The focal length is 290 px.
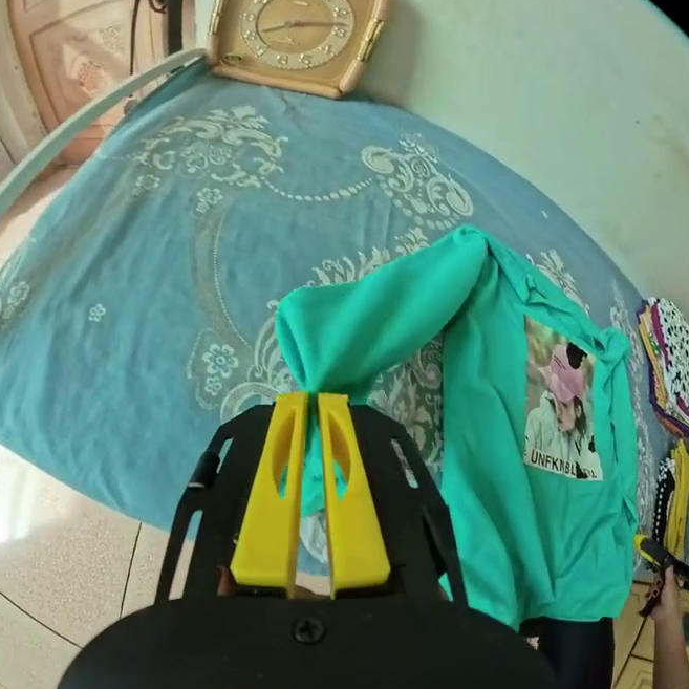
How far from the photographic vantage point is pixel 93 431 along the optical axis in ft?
1.160

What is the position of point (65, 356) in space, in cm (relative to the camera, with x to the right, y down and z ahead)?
(-49.0, -0.9, 37.8)

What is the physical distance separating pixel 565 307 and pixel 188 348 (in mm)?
1052

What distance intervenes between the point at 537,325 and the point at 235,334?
769 mm

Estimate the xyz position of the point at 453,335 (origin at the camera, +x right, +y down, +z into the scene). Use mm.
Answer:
(230, -26, 612)

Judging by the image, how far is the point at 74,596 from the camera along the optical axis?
615 mm

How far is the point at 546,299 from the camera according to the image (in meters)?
0.786

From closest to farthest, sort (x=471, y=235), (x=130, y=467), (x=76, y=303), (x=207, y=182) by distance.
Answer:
1. (x=130, y=467)
2. (x=76, y=303)
3. (x=207, y=182)
4. (x=471, y=235)

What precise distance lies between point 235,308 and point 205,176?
387 millimetres

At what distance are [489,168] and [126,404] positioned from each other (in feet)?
4.490

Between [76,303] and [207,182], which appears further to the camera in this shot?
[207,182]

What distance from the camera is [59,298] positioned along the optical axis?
0.407m

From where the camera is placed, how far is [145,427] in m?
0.384

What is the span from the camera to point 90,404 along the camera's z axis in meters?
0.368

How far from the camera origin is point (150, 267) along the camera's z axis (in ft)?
1.605

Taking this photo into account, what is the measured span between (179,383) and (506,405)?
0.648 m

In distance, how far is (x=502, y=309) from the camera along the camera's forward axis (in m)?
0.716

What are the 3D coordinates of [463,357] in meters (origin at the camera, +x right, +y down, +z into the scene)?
(0.247, 0.019, 0.595)

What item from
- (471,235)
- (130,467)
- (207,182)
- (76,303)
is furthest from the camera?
(471,235)

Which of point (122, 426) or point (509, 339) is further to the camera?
point (509, 339)

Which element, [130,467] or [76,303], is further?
[76,303]

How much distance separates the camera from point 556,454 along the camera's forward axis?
612 millimetres

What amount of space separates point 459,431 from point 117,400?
2.042 ft
